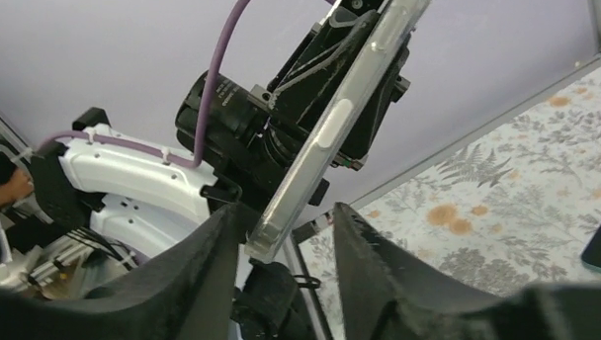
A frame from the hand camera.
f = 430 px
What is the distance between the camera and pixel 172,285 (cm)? 8 cm
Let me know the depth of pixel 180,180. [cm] 39 cm
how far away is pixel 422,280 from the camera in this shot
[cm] 8 cm
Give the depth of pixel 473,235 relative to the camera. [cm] 60 cm
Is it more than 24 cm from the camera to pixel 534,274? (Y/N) Y
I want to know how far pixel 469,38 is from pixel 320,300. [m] 0.54 m
